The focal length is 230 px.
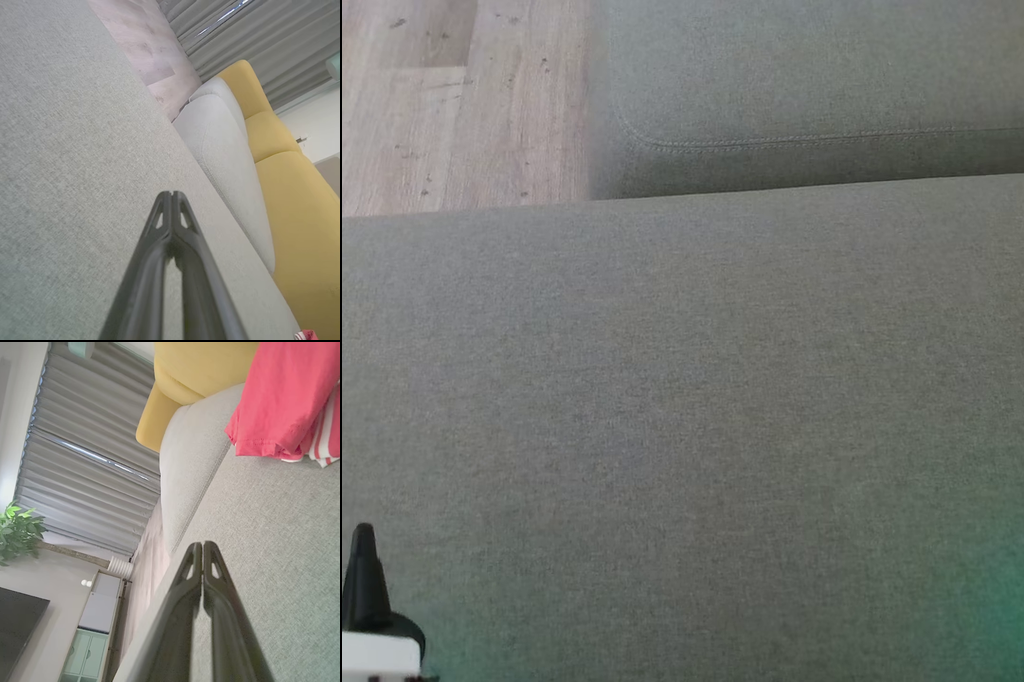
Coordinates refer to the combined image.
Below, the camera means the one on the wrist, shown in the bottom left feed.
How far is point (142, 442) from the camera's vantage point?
2.828m

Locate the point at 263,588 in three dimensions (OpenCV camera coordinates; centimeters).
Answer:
(7.5, 6.2, 17.7)

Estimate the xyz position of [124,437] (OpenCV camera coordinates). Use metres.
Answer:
(-0.654, -1.091, 3.616)

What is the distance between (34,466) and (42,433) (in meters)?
0.511

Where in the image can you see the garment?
[308,398]

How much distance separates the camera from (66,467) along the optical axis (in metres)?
3.770

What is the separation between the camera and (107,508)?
4031 millimetres

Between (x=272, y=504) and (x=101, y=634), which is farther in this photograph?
(x=101, y=634)

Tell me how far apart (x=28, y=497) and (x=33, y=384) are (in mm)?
1624

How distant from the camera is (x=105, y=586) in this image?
3001mm

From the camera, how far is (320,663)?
4.58 inches

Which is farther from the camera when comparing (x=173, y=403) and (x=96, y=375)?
(x=96, y=375)

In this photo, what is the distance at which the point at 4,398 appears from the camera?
3.242 m

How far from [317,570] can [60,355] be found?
3985 mm

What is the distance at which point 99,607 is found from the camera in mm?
2646

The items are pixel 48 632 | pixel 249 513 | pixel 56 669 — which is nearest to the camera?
pixel 249 513

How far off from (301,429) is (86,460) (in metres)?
3.885

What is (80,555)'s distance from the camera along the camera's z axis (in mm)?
3556

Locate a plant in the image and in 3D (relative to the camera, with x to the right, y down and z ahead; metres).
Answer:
(13, 532), at (-1.943, 0.270, 3.118)
